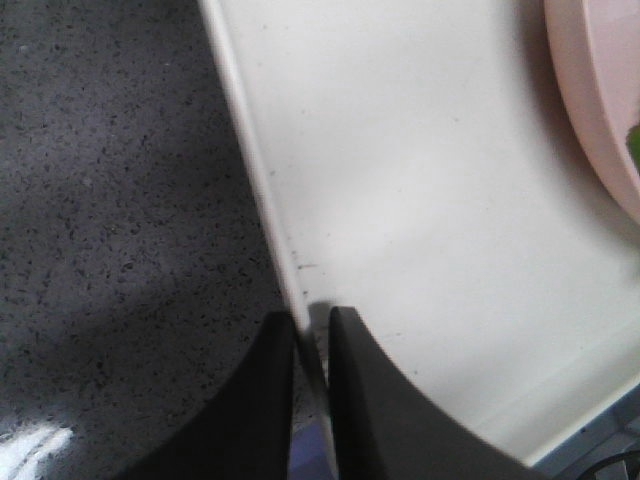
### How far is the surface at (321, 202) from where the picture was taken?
0.136 metres.

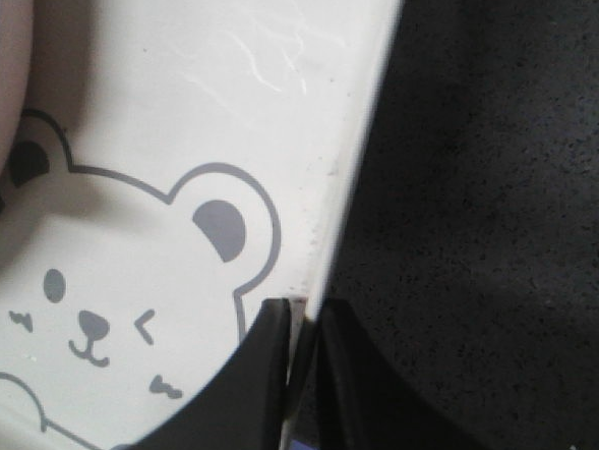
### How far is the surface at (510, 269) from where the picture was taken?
0.202 metres.

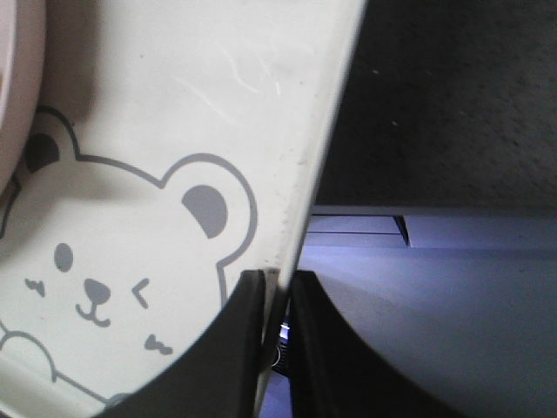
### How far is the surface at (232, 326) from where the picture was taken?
0.085 metres.

